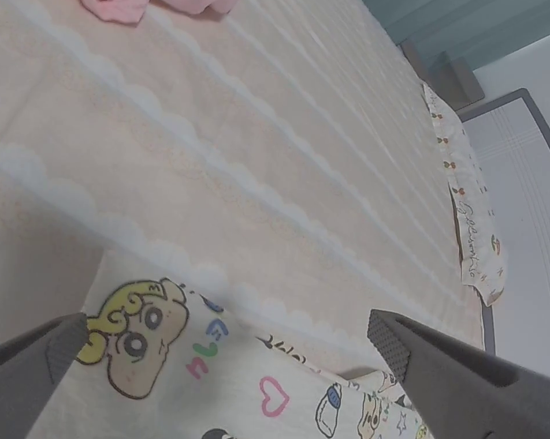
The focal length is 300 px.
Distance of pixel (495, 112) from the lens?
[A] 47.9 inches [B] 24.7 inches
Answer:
[A]
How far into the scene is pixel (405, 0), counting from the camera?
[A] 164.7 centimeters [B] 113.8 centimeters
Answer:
[B]
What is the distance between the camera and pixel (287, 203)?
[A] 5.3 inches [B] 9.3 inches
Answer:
[B]
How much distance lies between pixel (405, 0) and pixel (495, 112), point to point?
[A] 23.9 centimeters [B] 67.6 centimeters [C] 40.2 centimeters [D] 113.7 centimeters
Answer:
[B]
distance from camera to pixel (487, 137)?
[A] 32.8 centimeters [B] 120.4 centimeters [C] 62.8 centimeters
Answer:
[B]
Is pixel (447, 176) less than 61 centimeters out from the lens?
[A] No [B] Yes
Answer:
[A]
